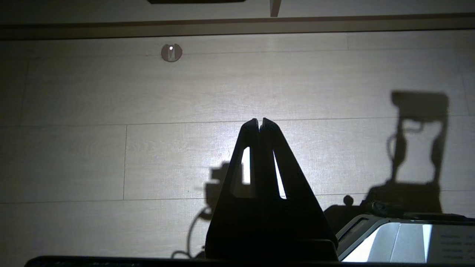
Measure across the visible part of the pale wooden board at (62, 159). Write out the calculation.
Physical size ≈ 19.4 cm
Endpoints: (62, 127), (63, 200)
Size in pixels = √((63 − 62)² + (200 − 127)²) = 73 px
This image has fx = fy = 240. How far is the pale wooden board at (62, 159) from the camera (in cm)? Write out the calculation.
Distance = focal length × physical size ÷ size in pixels = 240 × 19.4 ÷ 73 = 63.8 cm
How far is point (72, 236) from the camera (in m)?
0.60
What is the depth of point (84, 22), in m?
0.61
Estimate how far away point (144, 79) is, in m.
0.67
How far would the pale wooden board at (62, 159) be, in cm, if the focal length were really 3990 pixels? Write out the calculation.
Distance = focal length × physical size ÷ size in pixels = 3990 × 19.4 ÷ 73 = 1060.4 cm
